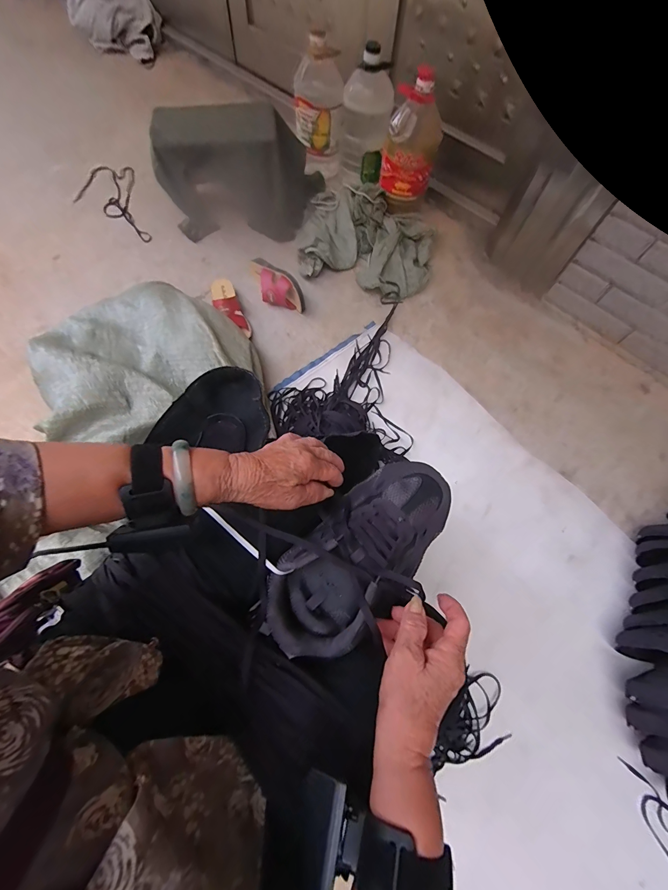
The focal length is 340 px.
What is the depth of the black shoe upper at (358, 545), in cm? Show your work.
Opposite edges: (277, 646), (445, 480)
Real size ≈ 25.8 cm
Size in the image = √((445 - 277)² + (646 - 480)²) = 236 px
Distance from the camera = focal length · real size / size in the image = 340 · 25.8 / 236 = 37.2 cm
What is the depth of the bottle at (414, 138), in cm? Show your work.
Opposite edges: (431, 66), (395, 212)
Real size ≈ 43.7 cm
Size in the image = √((431 - 395)² + (212 - 66)²) = 150 px
Distance from the camera = focal length · real size / size in the image = 340 · 43.7 / 150 = 99.1 cm
